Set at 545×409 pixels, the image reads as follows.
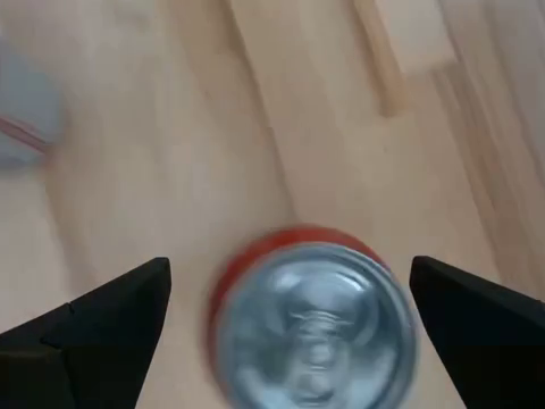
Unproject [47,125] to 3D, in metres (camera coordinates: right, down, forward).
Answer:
(-0.120, -0.042, 0.192)

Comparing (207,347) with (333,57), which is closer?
(207,347)

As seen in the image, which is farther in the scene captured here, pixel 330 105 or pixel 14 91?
pixel 330 105

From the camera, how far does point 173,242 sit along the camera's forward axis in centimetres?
21.3

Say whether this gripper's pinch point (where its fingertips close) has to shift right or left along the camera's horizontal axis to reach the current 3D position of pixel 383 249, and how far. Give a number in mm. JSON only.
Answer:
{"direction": "right", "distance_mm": 60}

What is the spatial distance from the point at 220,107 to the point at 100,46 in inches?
3.22

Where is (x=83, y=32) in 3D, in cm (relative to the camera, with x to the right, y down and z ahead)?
(-11.5, -10.4, 22.0)

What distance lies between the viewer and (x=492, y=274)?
0.233 meters

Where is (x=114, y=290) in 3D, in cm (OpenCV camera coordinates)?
(-3.5, 1.9, 8.0)

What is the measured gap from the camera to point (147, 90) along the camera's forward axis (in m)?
0.220

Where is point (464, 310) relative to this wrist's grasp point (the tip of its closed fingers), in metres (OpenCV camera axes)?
(0.036, 0.005, -0.026)

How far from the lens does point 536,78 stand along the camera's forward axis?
25.2 centimetres

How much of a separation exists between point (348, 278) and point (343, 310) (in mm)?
17

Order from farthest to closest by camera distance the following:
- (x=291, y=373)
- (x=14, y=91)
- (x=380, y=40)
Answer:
(x=380, y=40) > (x=291, y=373) > (x=14, y=91)

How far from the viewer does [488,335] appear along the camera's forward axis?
3.01 inches

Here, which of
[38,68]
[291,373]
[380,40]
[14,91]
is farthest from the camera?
[380,40]

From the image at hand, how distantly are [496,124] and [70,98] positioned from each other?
26.8cm

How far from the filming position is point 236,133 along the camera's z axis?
0.224m

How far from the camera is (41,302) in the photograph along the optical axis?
20.1 cm

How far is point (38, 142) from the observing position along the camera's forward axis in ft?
0.622

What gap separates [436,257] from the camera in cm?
23.0

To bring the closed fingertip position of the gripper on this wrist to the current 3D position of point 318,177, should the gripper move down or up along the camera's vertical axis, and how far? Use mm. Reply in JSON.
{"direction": "up", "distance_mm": 36}

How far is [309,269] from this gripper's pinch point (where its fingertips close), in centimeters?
8.1

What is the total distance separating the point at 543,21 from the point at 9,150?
13.36 inches

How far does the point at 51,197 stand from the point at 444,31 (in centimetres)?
26.9

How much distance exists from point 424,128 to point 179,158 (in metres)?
0.155
